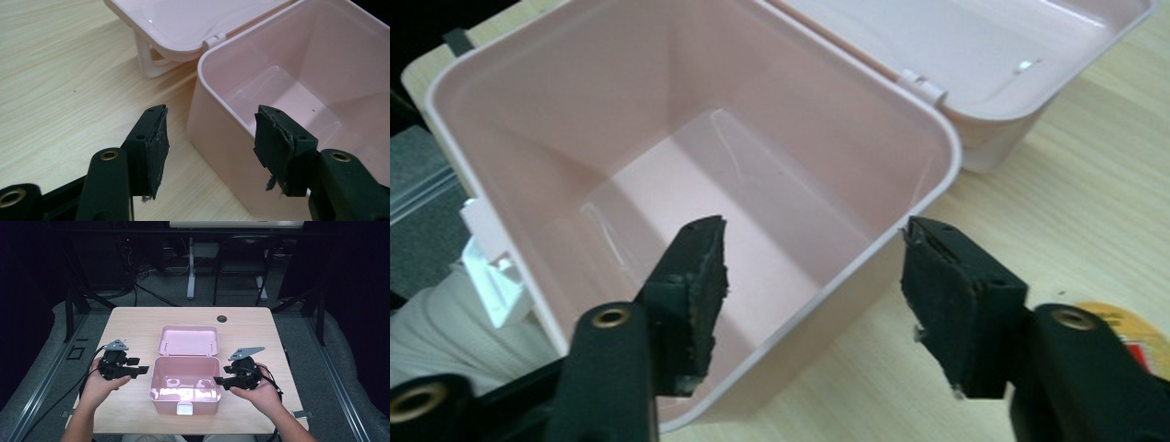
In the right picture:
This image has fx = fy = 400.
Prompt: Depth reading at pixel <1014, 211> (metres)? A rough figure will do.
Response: 0.27

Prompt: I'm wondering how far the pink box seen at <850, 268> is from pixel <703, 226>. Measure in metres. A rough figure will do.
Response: 0.06

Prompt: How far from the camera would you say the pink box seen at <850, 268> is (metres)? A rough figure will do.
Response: 0.13

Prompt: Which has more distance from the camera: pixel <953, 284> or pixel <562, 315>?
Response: pixel <562, 315>

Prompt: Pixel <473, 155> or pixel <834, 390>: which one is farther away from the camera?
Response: pixel <834, 390>

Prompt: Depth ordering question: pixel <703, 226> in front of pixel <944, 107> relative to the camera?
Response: Yes

